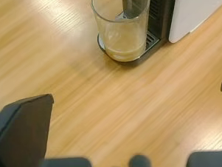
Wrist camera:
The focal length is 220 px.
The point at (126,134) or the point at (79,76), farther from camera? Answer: the point at (79,76)
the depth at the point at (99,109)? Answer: Estimated at 331 mm.
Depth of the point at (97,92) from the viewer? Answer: It's about 345 mm away.
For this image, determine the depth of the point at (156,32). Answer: 346 mm, roughly.
